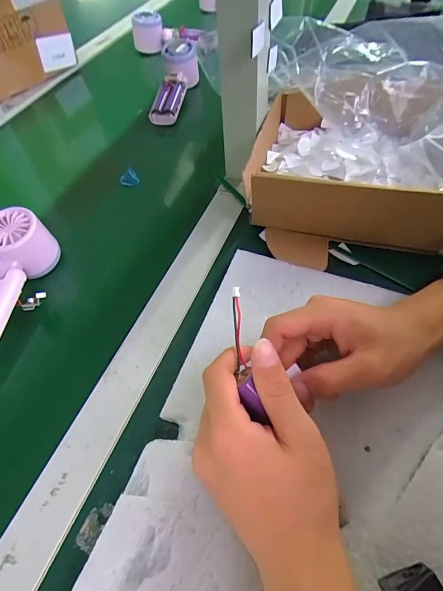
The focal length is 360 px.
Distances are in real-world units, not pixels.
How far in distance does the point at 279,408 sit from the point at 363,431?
0.356 ft

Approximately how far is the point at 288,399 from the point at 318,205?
0.708ft

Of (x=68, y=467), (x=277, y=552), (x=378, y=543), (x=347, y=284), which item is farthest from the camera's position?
(x=347, y=284)

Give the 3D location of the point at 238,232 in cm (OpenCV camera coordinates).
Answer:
(1.8, -6.9, 39.1)

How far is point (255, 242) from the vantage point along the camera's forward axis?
37.8 cm

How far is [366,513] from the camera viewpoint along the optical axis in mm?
231

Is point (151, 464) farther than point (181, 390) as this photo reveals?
No

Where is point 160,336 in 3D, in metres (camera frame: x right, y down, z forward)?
(-0.057, 0.038, 0.333)

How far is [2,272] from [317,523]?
0.334m

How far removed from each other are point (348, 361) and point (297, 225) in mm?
189

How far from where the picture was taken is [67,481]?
0.862 feet

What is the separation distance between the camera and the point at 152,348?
1.064 ft

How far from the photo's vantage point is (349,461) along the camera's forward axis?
0.253m

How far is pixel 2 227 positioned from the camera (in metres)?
0.351

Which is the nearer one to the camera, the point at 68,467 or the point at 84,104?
the point at 68,467

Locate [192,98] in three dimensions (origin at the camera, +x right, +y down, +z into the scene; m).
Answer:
(-0.049, -0.338, 0.615)

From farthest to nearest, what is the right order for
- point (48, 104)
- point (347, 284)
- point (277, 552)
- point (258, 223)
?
point (48, 104), point (258, 223), point (347, 284), point (277, 552)

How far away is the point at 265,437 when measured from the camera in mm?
192

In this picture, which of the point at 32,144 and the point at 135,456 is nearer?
the point at 135,456

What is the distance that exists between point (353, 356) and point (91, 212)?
589mm

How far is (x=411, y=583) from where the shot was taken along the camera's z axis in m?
0.183

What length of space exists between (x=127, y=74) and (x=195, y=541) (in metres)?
0.882

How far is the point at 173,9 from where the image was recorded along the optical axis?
2.719 ft
